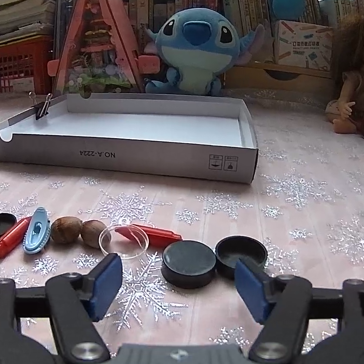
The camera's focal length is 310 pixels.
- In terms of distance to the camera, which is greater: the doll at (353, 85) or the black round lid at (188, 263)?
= doll
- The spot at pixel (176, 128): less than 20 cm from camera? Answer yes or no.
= no
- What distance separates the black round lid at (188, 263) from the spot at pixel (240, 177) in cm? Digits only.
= 12.9
